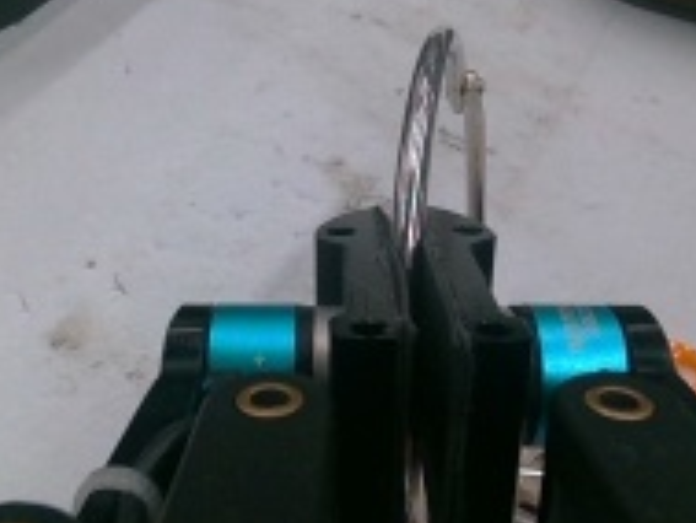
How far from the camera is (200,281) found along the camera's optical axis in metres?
0.182

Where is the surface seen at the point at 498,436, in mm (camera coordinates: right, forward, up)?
(16, 84, -18)

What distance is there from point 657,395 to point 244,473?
3.9 cm

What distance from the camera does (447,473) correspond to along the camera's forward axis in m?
0.086

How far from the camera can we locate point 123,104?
0.686 ft

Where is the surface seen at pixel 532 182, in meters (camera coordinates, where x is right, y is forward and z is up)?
(0.047, 0.205, 0.020)

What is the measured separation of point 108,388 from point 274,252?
49 millimetres

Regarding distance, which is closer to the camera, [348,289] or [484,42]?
[348,289]

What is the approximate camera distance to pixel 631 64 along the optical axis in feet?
0.763

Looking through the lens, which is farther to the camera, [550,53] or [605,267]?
[550,53]

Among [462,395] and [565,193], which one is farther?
[565,193]

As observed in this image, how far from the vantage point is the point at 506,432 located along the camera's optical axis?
0.275 ft

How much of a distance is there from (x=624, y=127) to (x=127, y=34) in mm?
140

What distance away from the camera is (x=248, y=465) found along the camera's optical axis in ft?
0.211

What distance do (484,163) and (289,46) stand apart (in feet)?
0.219

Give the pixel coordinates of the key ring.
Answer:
(421, 130)

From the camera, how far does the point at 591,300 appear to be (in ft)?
0.615

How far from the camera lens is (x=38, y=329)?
0.172 meters
